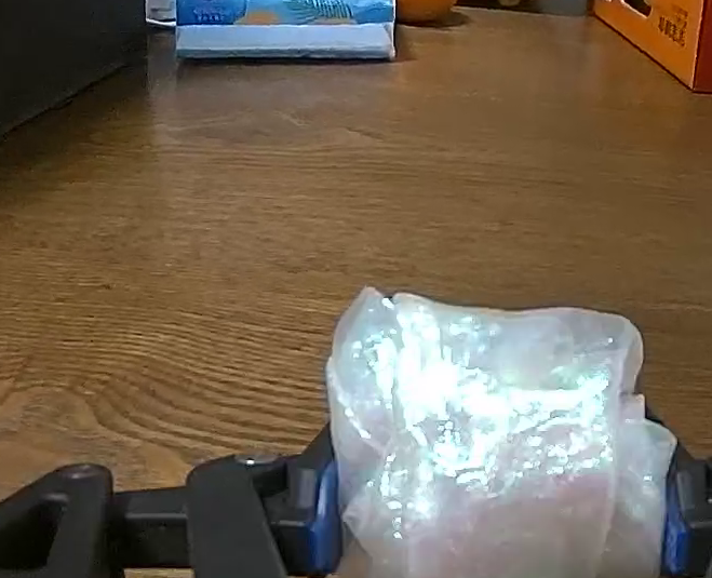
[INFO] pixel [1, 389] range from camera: 217 mm
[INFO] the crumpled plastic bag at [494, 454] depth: 105 mm
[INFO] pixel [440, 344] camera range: 117 mm
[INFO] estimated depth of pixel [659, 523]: 105 mm
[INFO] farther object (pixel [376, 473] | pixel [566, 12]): pixel [566, 12]
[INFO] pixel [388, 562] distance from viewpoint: 107 mm
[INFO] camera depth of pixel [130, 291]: 263 mm
